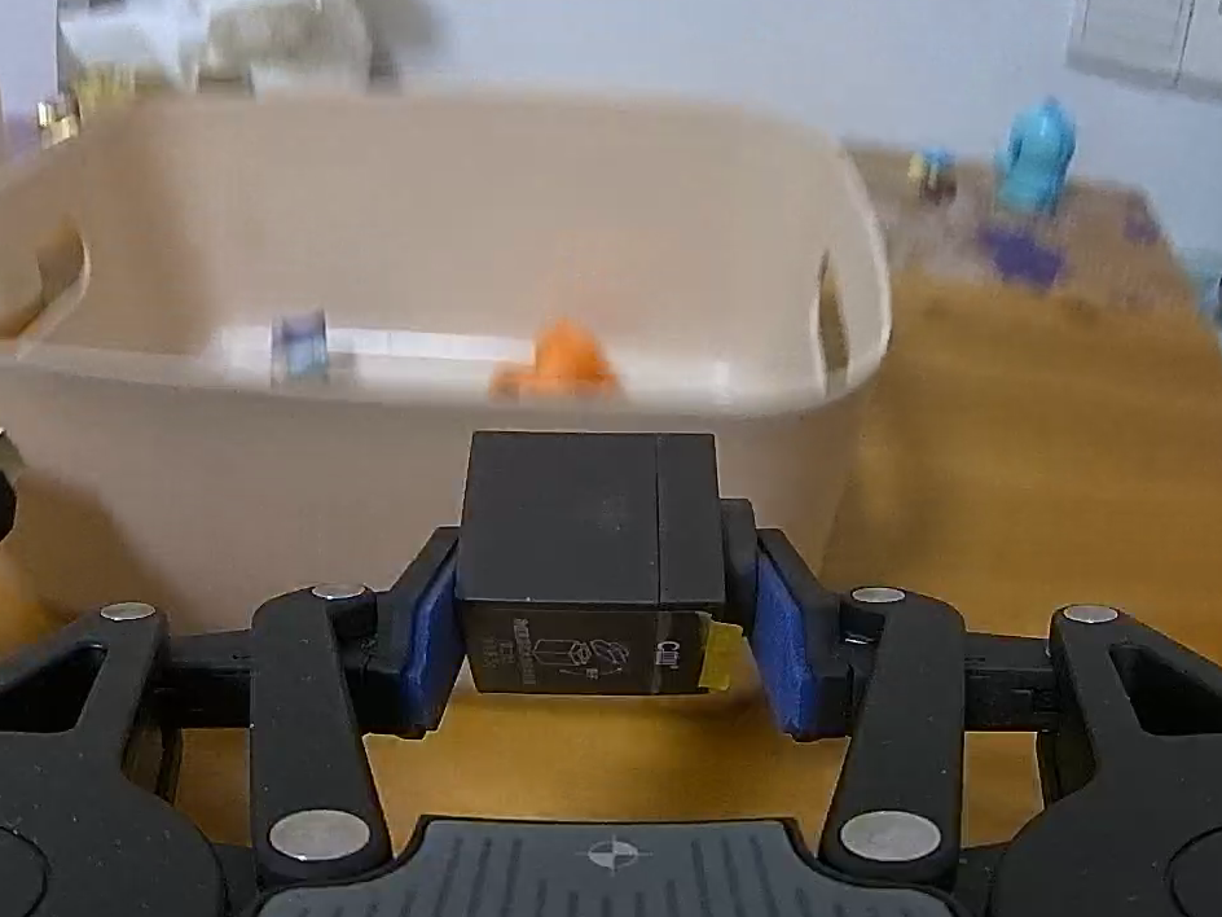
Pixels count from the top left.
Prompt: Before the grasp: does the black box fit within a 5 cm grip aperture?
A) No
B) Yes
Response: B) Yes

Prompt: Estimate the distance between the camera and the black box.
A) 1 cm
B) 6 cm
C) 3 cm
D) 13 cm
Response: D) 13 cm

